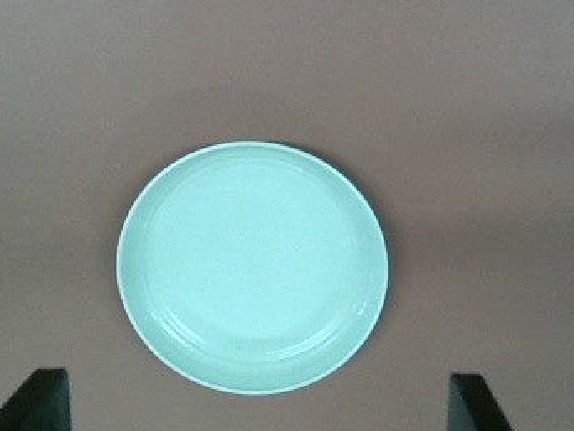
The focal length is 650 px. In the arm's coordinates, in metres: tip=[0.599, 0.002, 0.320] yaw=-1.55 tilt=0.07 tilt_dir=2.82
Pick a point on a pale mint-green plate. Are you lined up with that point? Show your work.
Pale mint-green plate: at (254, 267)
Where the gripper would land: (299, 157)
Error right in the picture ~ -0.035 m
Error up in the picture ~ -0.088 m
Picture right, in the arm's axes = (cos(yaw), sin(yaw)) = (cos(-1.55), sin(-1.55)) = (0.021, -1.000)
Picture up, in the arm's axes = (-sin(yaw), cos(yaw)) = (1.000, 0.021)
Move = error right * picture right + error up * picture up = -0.035 * (0.021, -1.000) + (-0.088) * (1.000, 0.021) = (-0.089, 0.033) m
Target = tip + move = (0.599, 0.002) + (-0.089, 0.033) = (0.510, 0.035) m
Distance to move = sqrt((-0.089)**2 + 0.033**2) = 0.095 m
Lined up (within 0.02 m)? 0.095 >= 0.02, so no
